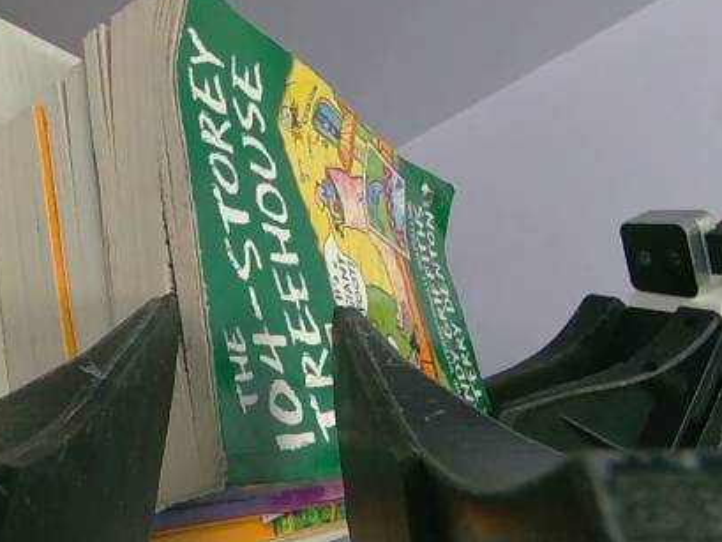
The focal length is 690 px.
How far back from the lens is the spot at (x=714, y=124)? Give it in millimeters. No need to be exact. -> 813mm
farther from camera: the spot at (x=135, y=410) or the spot at (x=678, y=316)? -> the spot at (x=678, y=316)
Find the depth of the spot at (x=200, y=369). Give it in millimeters. No need to be exact. -> 151mm
Guess how far the spot at (x=675, y=361) is from the lens. Give it in millimeters. No need to be exact. -> 329mm
what depth is the spot at (x=179, y=382) at
Give it in millimeters. No need to be exact. -> 153mm
What's the distance from my viewpoint to the spot at (x=279, y=253)? Give it in millimeters. No need to be exact. -> 193mm
